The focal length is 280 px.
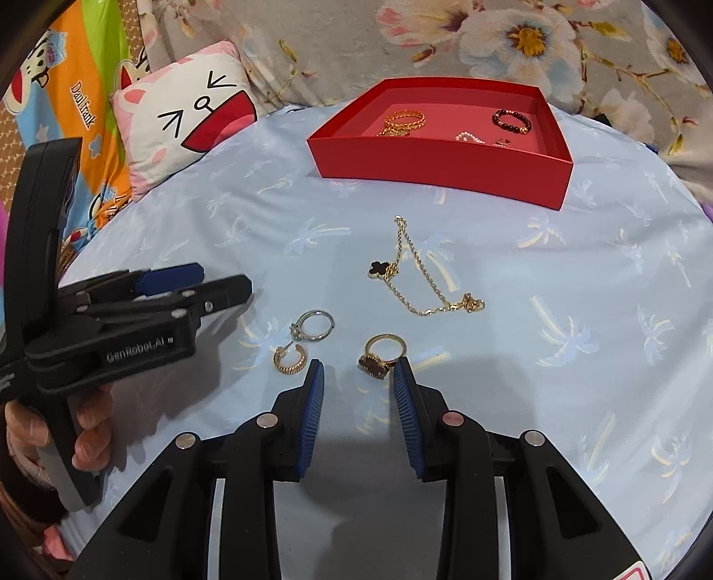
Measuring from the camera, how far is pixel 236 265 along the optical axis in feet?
0.660

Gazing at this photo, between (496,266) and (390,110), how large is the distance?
0.336m

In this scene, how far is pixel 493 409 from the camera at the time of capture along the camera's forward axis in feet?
0.348

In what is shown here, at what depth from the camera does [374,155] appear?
0.729ft

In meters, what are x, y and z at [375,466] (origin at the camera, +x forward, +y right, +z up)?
(0.101, 0.007, -0.070)

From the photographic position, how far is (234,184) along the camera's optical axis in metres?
0.318

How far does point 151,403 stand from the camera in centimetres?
13.4

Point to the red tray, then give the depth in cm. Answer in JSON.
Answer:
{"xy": [439, 167], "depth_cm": 20.6}

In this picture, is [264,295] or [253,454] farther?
[264,295]

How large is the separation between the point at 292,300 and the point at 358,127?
26.6cm

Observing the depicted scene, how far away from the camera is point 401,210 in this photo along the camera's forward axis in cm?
20.9

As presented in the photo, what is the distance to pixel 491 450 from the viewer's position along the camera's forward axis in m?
0.067

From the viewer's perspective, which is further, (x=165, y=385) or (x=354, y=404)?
(x=165, y=385)

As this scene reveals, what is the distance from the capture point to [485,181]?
0.646 feet

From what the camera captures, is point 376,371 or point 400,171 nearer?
point 376,371

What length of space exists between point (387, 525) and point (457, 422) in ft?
0.187

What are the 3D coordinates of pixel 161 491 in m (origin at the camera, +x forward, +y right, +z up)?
(0.045, -0.052, -0.051)

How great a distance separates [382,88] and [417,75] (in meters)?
0.140
